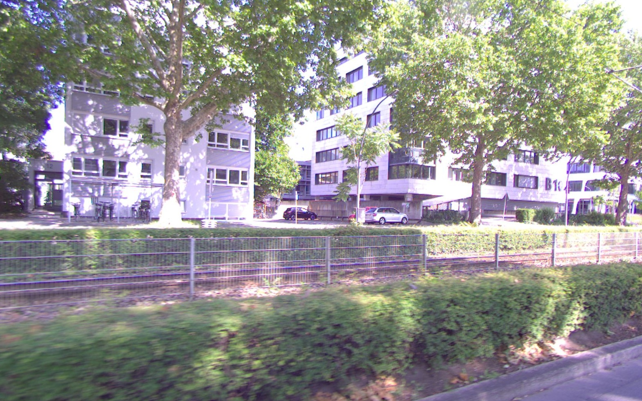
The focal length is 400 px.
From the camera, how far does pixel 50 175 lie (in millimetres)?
36359

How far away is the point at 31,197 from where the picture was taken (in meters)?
30.4

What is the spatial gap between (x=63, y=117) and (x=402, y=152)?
33.4m

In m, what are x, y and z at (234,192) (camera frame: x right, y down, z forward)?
(-7.40, -0.69, 33.90)

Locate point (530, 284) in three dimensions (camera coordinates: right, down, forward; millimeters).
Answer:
(2095, 810, 4123)

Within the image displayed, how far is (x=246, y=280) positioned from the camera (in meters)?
7.58

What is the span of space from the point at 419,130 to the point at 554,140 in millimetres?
10381

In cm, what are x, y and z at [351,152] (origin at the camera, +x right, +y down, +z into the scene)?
(213, -329, 2920)

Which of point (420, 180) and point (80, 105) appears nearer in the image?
point (80, 105)

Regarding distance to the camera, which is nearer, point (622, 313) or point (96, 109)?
point (622, 313)

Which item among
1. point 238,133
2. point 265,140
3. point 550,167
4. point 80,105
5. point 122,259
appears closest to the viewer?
point 122,259

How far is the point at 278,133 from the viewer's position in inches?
2054

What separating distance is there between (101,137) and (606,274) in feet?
101

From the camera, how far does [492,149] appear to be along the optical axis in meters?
29.2

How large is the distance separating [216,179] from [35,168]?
14.2 metres

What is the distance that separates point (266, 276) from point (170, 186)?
14634 mm

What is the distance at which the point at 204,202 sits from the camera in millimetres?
32700

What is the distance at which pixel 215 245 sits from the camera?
9738 mm

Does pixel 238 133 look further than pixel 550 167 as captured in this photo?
No

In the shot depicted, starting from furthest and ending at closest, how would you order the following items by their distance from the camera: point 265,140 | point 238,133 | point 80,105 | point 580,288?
1. point 265,140
2. point 238,133
3. point 80,105
4. point 580,288

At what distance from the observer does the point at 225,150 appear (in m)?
33.4

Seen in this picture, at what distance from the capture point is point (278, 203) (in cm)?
5263

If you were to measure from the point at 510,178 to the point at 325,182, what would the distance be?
25308mm
